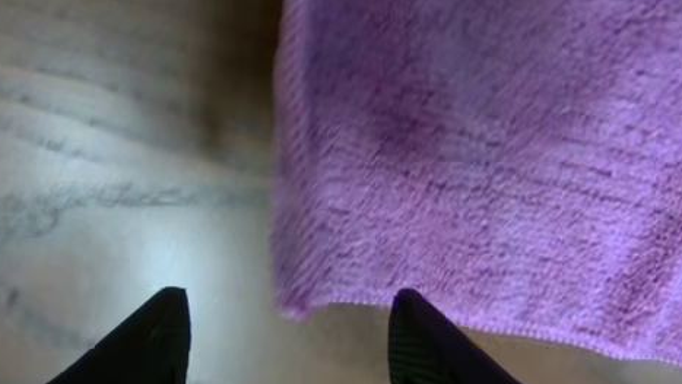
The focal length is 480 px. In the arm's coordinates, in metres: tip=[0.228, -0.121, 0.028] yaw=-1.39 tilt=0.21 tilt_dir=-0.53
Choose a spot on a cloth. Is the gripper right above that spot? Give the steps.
Cloth: at (513, 63)
Where the gripper would land: (261, 221)
Gap right in the image ≈ 0.068 m
Gap up in the image ≈ 0.045 m
Image right, in the arm's axes = (cos(yaw), sin(yaw)) = (cos(-1.39), sin(-1.39)) = (0.180, -0.984)
Image up, in the arm's axes = (-sin(yaw), cos(yaw)) = (0.984, 0.180)
Move = gap right · image right + gap up · image up = 0.068 · (0.180, -0.984) + 0.045 · (0.984, 0.180) = (0.057, -0.059) m
Goal = tip + move = (0.228, -0.121) + (0.057, -0.059) = (0.285, -0.180) m
Length of the move = √(0.057² + (-0.059)²) = 0.082 m
Lined up (within 0.02 m)? 0.082 ≥ 0.02, so no
